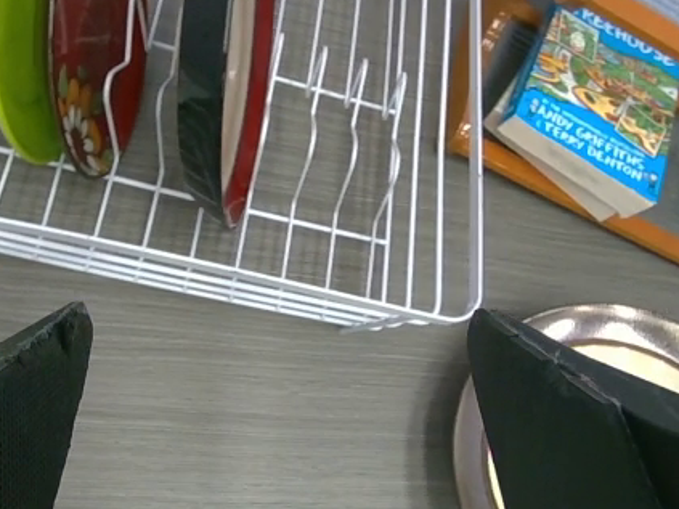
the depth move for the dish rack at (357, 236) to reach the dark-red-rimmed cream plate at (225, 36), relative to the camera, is closer
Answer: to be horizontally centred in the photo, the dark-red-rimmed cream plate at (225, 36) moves right.
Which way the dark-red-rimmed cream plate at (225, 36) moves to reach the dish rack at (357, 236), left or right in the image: right.
